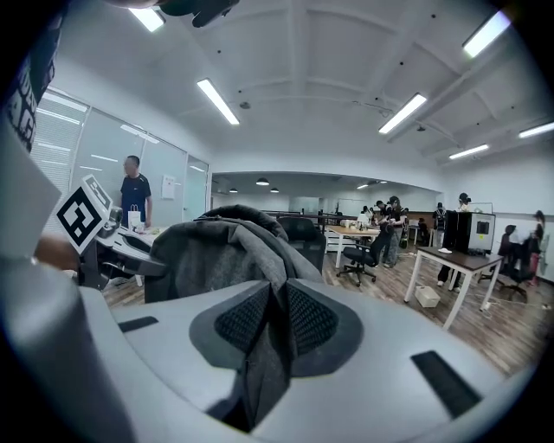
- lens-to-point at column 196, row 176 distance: 3.3 m
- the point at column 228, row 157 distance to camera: 3.7 m
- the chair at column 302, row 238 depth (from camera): 1.0 m
